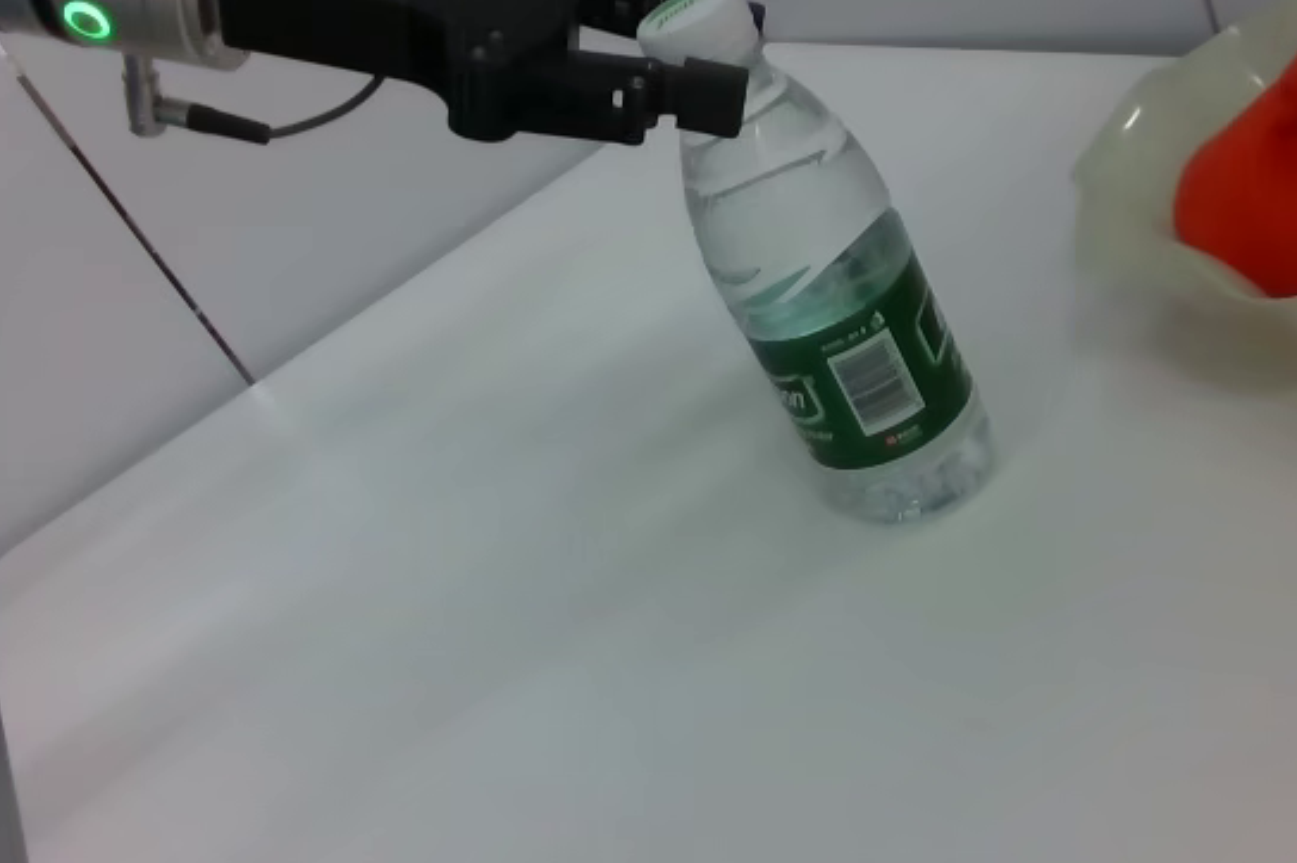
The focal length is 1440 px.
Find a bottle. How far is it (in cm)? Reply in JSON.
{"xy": [802, 237], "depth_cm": 41.6}
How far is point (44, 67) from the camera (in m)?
0.79
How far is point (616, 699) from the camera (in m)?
0.47
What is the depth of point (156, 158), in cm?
83.0
